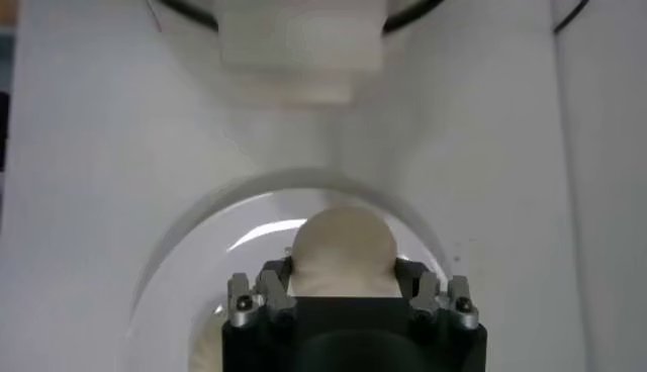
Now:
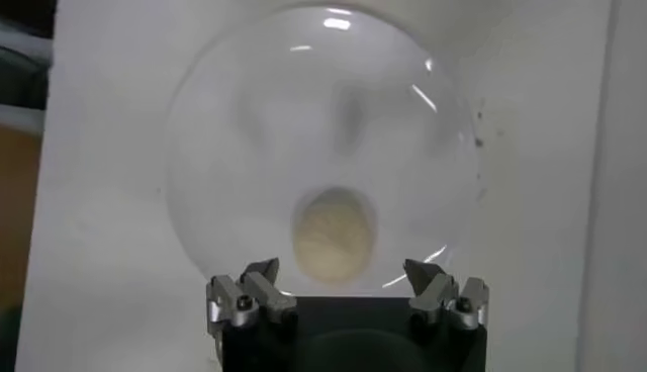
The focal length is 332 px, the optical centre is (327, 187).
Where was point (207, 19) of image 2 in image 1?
[164, 214]
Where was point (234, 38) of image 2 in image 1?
[191, 239]
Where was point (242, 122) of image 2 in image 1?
[207, 314]
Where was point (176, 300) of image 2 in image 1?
out of view
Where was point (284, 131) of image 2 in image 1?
hidden
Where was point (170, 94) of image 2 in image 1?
[132, 295]
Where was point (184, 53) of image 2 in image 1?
[143, 251]
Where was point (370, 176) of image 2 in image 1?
hidden
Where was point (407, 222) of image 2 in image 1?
out of view
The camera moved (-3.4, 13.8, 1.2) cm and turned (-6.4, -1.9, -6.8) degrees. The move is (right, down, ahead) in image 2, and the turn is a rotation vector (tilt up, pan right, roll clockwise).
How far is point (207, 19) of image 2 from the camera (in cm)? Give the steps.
Match in image 1: (164, 214)
Lens distortion: small
Without the rotation = (164, 214) rotated by (6.4, 1.9, 6.8) degrees = (178, 158)
Shift in y = 158 - 19 = 139 px
Pixels from centre = 158 - 187 = -29 px
Depth = (focal length × move down - pixels from centre × move ahead) / shift = (332 × 13.8 - (-29) × 1.2) / 139 = (4581.6 - (-34.8)) / 139 = 4616.4 / 139 = 33.2 cm
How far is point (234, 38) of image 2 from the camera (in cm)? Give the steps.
Match in image 1: (191, 239)
Lens distortion: small
Without the rotation = (191, 239) rotated by (6.4, 1.9, 6.8) degrees = (202, 186)
Shift in y = 186 - 38 = 148 px
Pixels from centre = 186 - 187 = -1 px
Depth = (focal length × move down - pixels from centre × move ahead) / shift = (332 × 13.8 - (-1) × 1.2) / 148 = (4581.6 - (-1.2)) / 148 = 4582.8 / 148 = 31.0 cm
